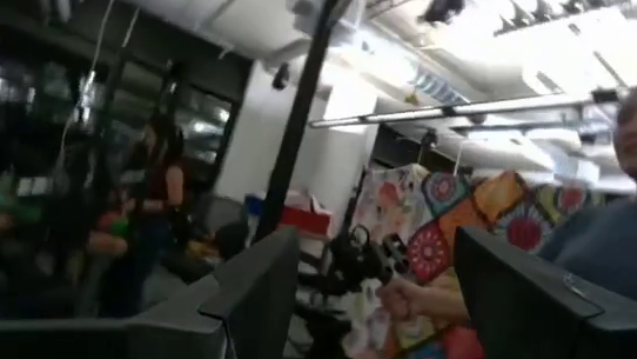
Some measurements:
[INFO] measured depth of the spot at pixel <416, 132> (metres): 4.79
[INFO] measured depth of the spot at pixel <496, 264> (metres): 0.08
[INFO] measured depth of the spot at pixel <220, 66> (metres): 4.33
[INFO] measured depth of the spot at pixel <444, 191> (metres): 2.79
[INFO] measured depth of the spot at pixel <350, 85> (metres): 4.57
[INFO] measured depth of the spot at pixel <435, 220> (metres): 2.77
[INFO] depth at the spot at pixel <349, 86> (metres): 4.57
